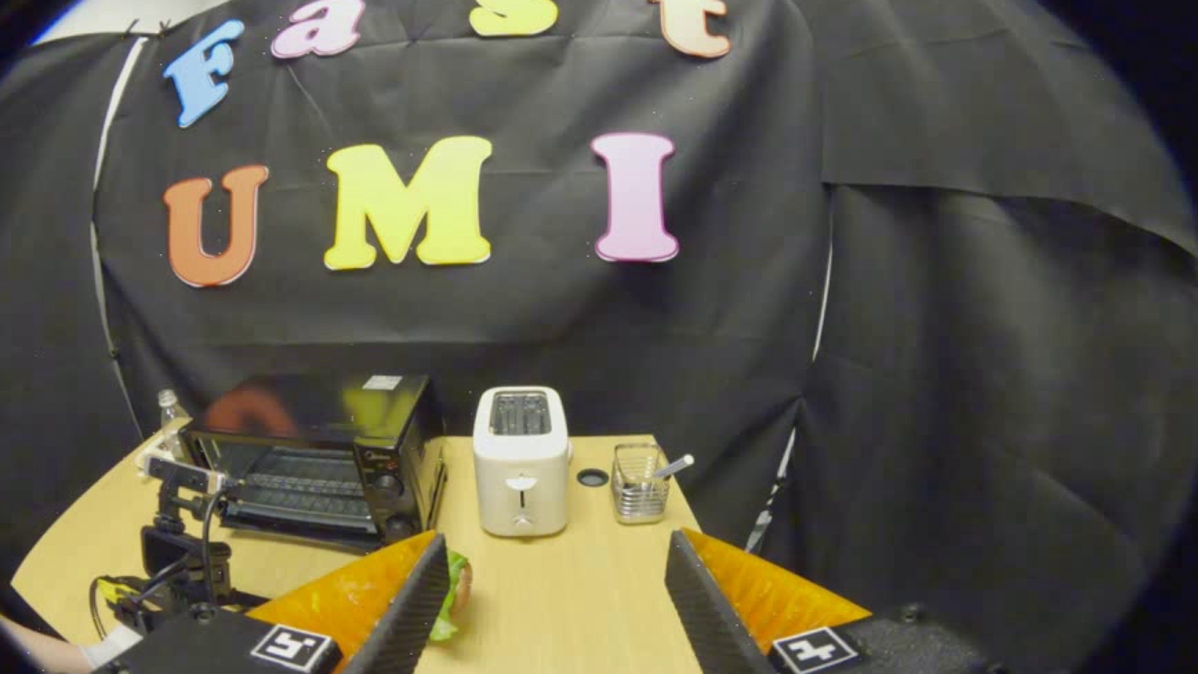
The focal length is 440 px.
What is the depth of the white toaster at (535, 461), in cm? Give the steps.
Real size: about 12.0 cm
Endpoints: (475, 461), (569, 461)
Size in the image = 569 - 475 = 94 px
Depth = focal length * real size / size in the image = 440 * 12.0 / 94 = 56.2 cm
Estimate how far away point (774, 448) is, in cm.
103.1
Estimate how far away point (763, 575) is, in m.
0.10
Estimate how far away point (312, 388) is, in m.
0.63
